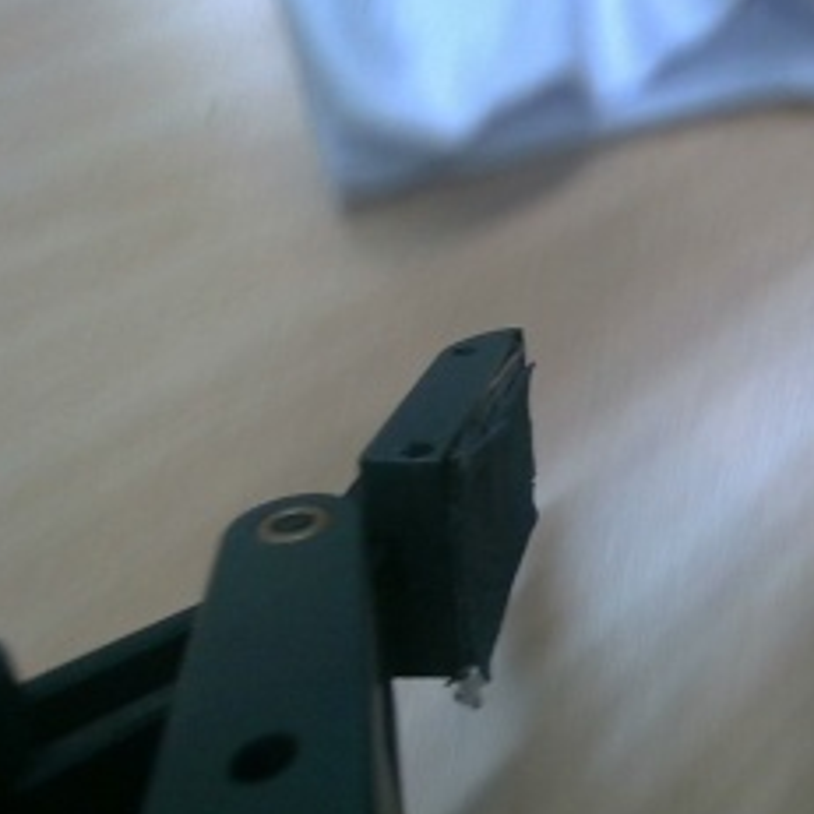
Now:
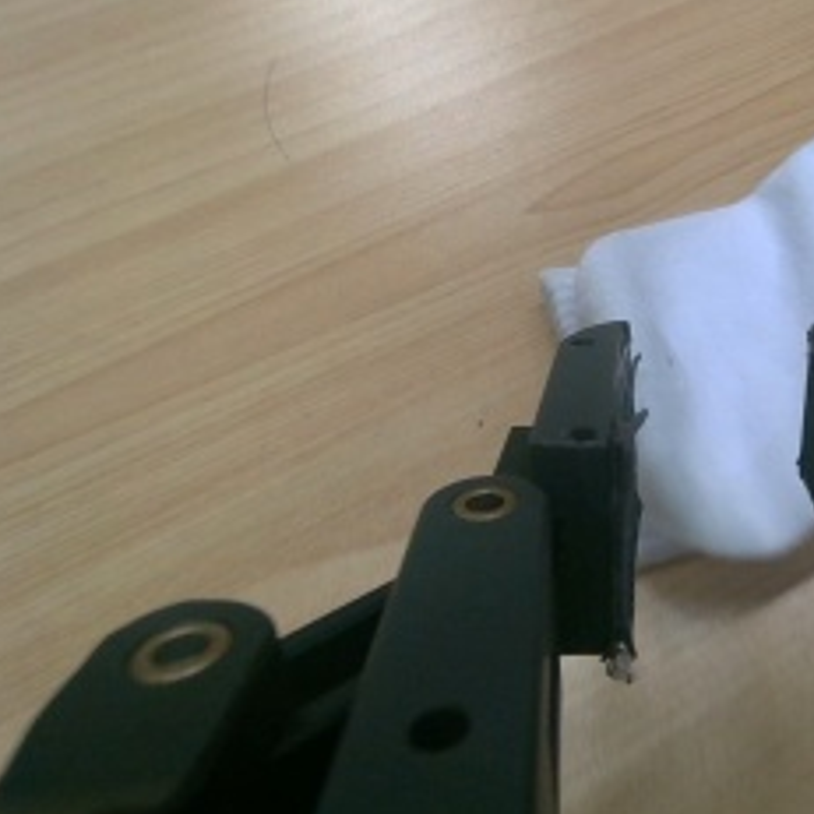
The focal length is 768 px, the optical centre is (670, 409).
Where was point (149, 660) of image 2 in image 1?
on the gripper
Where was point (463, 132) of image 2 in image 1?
out of view
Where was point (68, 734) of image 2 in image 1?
on the gripper
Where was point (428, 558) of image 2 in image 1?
on the gripper
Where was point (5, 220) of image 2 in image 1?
out of view
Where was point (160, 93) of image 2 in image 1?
out of view
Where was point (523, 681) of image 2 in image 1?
on the gripper
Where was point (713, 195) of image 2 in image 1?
out of view
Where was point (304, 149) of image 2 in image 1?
out of view
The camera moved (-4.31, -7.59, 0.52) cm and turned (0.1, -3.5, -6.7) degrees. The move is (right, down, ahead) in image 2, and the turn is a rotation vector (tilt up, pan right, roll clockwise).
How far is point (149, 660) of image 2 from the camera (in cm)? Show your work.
Match in image 1: it moves with the camera, so can't triangulate
Depth: about 5.8 cm
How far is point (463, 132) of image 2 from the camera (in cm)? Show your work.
Match in image 1: out of view, so can't triangulate
Depth: about 20.5 cm
